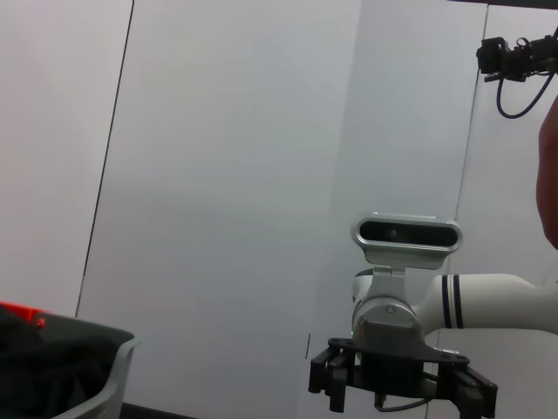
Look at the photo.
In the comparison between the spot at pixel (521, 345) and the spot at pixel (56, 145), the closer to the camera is the spot at pixel (56, 145).
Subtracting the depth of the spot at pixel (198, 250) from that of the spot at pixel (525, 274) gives 21 in.
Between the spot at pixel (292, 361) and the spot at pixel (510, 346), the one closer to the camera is the spot at pixel (292, 361).
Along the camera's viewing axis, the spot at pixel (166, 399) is 35 in out.
